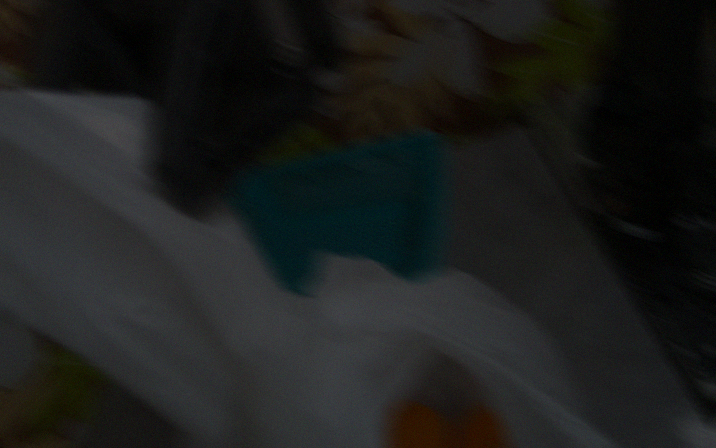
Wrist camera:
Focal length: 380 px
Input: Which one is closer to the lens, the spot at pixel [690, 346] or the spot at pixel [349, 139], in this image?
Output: the spot at pixel [690, 346]
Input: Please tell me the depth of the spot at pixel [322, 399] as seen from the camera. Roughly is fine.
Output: about 81 mm
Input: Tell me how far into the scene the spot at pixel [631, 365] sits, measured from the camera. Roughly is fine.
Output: about 374 mm
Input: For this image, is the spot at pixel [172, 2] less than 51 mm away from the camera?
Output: no
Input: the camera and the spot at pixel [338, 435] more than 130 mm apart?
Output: no
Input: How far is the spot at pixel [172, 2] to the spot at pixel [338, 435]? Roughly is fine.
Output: about 97 mm
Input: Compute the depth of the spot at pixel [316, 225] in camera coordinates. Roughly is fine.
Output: about 653 mm
